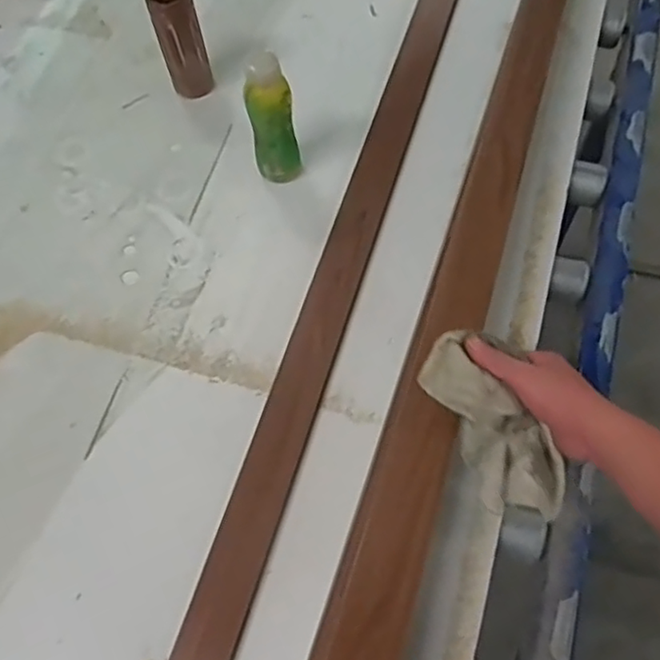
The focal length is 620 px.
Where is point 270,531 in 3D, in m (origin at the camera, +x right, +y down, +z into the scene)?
(-0.062, 0.208, 0.631)

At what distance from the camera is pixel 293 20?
1.039 m

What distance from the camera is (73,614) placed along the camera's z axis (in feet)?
1.997

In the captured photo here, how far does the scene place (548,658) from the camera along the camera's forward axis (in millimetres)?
595

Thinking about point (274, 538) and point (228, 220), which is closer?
point (274, 538)

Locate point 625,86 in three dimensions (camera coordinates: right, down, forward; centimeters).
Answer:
(45.6, -37.6, 97.8)

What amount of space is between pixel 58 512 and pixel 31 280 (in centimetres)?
31.3

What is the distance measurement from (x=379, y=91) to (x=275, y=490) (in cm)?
61.4

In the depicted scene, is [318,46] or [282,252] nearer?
[282,252]

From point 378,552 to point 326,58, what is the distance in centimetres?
77.8

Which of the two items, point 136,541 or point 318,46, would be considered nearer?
point 136,541

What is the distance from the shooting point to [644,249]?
1.658 meters

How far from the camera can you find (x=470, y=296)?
61.4cm

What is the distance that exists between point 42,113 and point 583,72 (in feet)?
2.676

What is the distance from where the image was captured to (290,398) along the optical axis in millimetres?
690

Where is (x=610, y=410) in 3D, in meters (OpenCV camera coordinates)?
(0.221, 0.064, 0.491)

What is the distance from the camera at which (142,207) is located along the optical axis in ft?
2.804

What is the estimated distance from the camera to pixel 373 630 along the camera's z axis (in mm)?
480

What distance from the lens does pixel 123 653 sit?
1.952ft

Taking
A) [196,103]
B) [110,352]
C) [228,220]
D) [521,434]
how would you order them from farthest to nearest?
[196,103] > [228,220] > [110,352] > [521,434]

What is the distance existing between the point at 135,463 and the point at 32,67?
704 millimetres

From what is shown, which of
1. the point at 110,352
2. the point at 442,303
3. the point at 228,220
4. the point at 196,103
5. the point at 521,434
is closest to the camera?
the point at 521,434

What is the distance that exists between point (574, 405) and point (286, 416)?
0.305 meters
